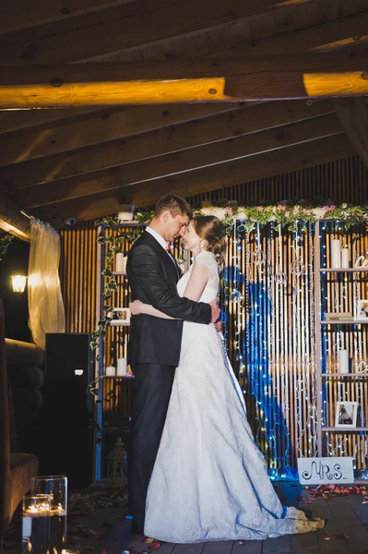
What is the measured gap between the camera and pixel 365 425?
7516 millimetres

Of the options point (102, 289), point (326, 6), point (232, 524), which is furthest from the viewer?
point (102, 289)

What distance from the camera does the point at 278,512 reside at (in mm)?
4031

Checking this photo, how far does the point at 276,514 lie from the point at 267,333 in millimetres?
3830

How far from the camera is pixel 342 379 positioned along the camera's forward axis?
7602 mm

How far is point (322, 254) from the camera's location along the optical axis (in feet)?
25.6

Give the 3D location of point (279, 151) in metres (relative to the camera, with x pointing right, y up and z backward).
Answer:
(1.08, 1.41, -7.89)

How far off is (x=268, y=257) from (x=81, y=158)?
95.4 inches

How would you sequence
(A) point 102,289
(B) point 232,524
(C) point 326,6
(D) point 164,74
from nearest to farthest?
(B) point 232,524
(D) point 164,74
(C) point 326,6
(A) point 102,289

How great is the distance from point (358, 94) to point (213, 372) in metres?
2.06

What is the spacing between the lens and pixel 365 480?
6703 millimetres

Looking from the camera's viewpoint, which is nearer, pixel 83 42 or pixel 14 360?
pixel 83 42

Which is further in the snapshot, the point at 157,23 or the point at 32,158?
the point at 32,158

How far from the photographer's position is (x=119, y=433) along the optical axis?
7.07 metres

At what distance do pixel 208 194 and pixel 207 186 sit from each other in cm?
20

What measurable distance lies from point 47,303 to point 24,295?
607 millimetres

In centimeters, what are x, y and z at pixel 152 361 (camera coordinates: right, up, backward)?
(-18, -48, -399)

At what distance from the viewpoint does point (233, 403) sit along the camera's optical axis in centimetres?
409

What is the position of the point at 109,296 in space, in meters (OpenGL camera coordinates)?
(-0.78, -0.21, -7.27)

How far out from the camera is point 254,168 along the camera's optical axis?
7.89 metres

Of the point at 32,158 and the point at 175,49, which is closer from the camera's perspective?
the point at 175,49

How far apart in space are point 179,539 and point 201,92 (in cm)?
275

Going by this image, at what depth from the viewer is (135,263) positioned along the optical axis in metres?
4.11
